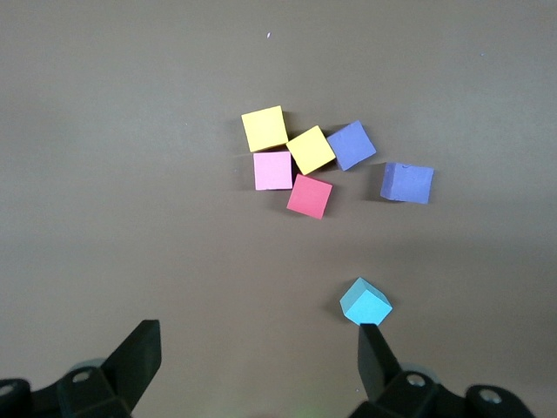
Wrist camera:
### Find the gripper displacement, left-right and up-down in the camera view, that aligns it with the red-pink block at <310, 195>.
Right 5.7 cm, up 5.6 cm.

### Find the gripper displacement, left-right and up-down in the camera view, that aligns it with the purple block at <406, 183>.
Right 21.3 cm, up 7.6 cm.

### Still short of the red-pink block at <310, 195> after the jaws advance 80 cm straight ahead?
No.

